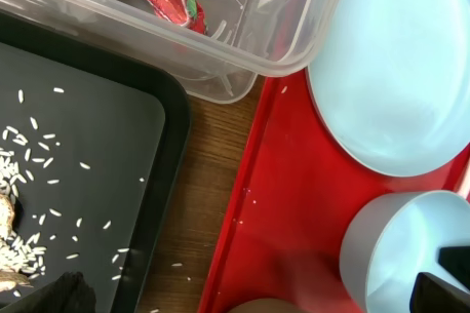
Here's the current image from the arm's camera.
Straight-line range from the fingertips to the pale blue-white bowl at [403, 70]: 0.243 m.
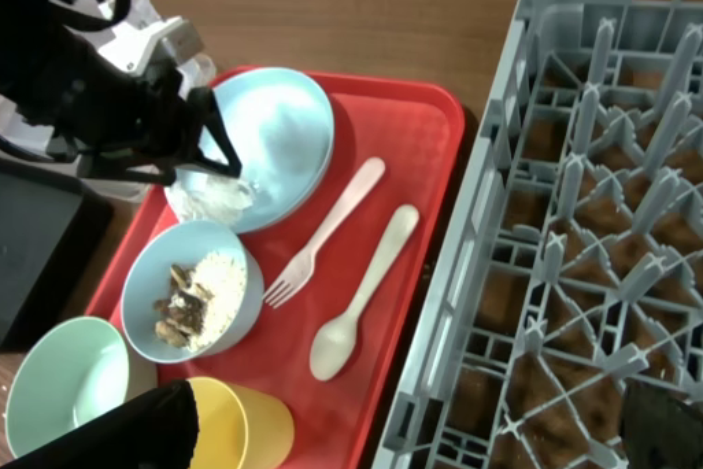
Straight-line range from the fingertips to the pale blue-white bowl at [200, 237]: 0.345 m.
